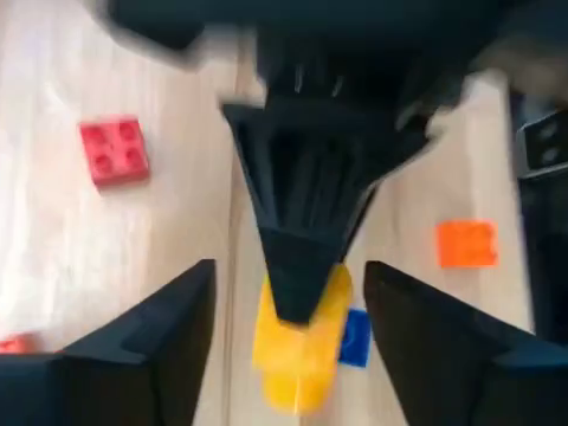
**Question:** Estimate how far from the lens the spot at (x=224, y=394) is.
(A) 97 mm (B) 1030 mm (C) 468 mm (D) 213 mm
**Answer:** D

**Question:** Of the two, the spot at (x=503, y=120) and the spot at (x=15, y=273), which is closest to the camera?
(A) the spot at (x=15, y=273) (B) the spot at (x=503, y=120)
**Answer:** A

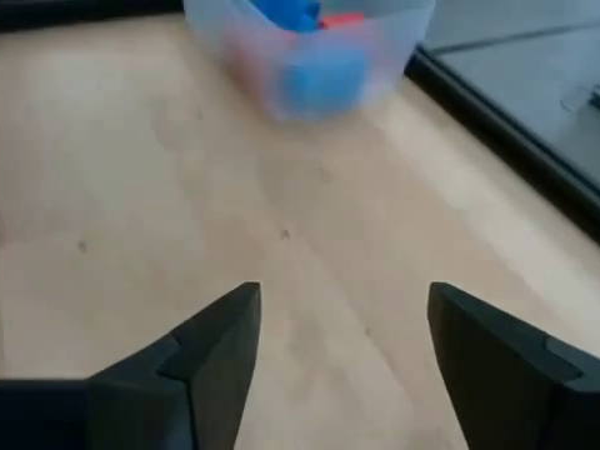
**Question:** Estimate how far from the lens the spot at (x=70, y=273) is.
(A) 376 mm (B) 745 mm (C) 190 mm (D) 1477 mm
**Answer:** C

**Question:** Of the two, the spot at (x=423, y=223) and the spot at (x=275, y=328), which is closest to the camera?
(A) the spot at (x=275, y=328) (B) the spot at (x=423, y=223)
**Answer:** A

